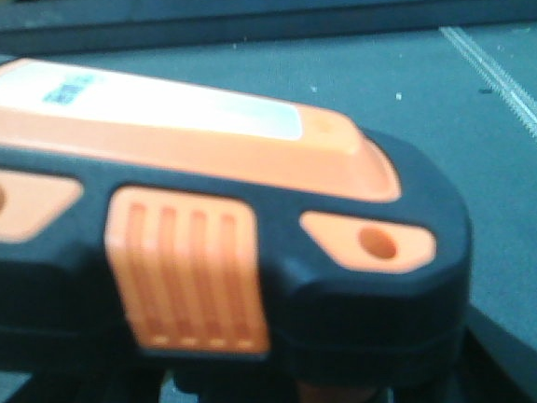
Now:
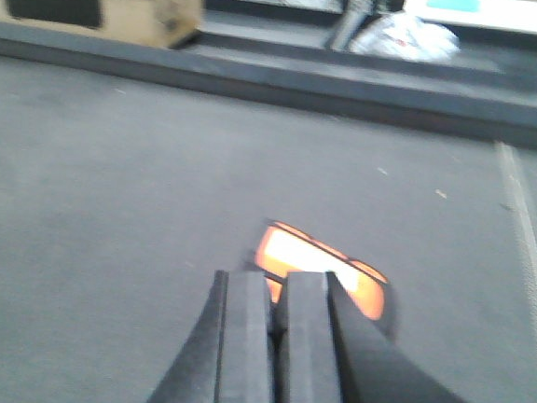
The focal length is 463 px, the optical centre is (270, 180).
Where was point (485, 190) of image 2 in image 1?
[449, 79]
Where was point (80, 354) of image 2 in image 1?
out of view
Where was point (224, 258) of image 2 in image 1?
hidden
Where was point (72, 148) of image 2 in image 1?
out of view
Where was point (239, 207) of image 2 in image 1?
hidden
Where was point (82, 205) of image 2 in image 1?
out of view
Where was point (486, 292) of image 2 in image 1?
[514, 203]
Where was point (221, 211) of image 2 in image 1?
hidden
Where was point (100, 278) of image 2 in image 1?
out of view
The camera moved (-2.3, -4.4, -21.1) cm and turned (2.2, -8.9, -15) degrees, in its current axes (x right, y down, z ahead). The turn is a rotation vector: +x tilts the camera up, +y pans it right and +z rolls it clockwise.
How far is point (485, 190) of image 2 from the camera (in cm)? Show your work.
In image 1: (449, 79)
Lens distortion: small
Corrected for the turn = (449, 79) rotated by (-2.2, 8.9, 15) degrees = (556, 153)
Parallax in x = 556 - 485 = 71 px
Pixels from centre = 556 - 270 = 286 px
Depth = (focal length * move right - pixels from centre * move ahead) / parallax = (463 * (-2.3) - 286 * (-21.1)) / 71 = (-1064.9 - (-6034.6)) / 71 = 4969.7 / 71 = 70.0 cm
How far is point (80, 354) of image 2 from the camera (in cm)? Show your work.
In image 1: out of view, so can't triangulate
Depth ≈ 43.0 cm
